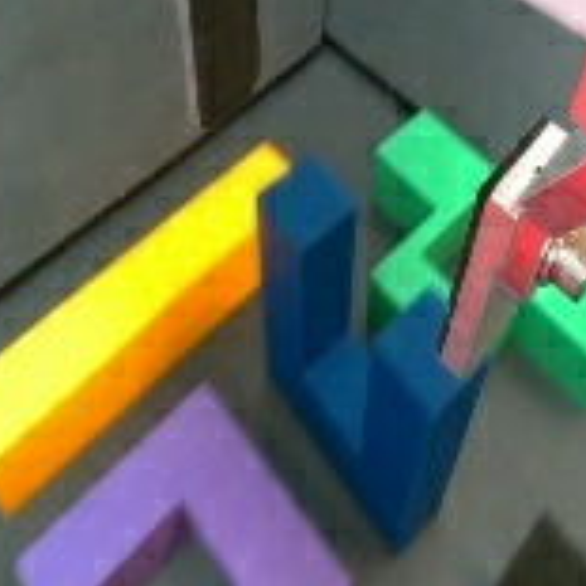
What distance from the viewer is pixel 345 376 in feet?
0.909

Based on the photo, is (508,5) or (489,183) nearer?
(489,183)

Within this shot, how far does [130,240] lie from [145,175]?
0.036 meters

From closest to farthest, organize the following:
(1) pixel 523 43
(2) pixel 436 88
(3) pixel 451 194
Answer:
(3) pixel 451 194 → (1) pixel 523 43 → (2) pixel 436 88

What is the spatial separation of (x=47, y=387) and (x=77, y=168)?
0.126 m

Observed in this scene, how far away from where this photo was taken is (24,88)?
34.5 centimetres

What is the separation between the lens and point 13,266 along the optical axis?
34.2 centimetres

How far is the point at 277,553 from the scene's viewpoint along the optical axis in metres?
0.242

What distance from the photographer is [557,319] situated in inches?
11.73

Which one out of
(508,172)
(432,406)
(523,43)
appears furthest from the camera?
(523,43)

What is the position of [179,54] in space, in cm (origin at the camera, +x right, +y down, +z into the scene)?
(-7.4, -11.7, 39.2)

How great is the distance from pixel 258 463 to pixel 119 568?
0.067 metres

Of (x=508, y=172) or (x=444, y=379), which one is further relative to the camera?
(x=444, y=379)

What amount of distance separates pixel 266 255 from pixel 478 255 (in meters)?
0.145

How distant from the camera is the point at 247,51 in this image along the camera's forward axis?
0.487 ft

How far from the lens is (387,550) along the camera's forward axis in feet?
0.896

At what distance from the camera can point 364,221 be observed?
0.375 metres

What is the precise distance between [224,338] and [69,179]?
12.2cm

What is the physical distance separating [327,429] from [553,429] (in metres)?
0.121

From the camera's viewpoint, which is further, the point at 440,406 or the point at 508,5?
the point at 508,5

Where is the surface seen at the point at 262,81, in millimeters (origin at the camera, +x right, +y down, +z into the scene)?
(-21, -113, 426)

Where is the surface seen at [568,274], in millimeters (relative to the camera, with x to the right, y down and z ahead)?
(52, -3, 112)

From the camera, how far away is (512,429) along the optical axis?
0.302m
